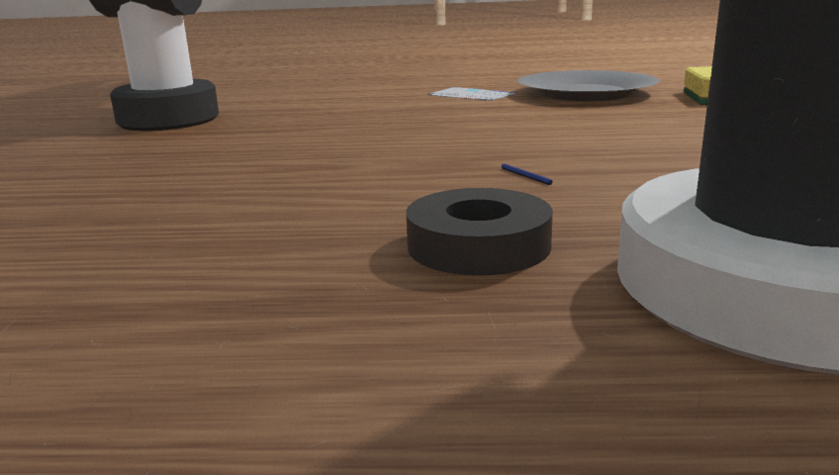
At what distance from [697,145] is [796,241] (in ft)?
0.94

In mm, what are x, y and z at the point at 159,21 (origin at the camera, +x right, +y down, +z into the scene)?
(-236, -196, 608)

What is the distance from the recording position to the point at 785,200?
233 mm

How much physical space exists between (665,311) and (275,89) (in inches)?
26.53

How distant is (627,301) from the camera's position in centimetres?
27.4

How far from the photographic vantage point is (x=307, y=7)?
9.815ft

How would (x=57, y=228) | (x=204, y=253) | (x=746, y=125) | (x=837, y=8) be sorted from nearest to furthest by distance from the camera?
1. (x=837, y=8)
2. (x=746, y=125)
3. (x=204, y=253)
4. (x=57, y=228)

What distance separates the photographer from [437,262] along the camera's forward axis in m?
0.31

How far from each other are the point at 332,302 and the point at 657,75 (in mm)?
677

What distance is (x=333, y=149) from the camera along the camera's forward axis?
0.53m

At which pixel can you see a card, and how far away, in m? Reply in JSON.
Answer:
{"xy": [472, 94], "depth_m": 0.742}

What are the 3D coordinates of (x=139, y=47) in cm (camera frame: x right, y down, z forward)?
(-25.5, -17.3, 61.1)

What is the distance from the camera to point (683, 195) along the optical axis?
0.945 ft

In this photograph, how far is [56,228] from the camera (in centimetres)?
38.1

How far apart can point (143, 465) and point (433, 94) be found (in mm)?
611

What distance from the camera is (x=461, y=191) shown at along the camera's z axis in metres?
0.36

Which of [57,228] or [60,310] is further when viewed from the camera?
[57,228]

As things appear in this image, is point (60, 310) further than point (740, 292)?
Yes
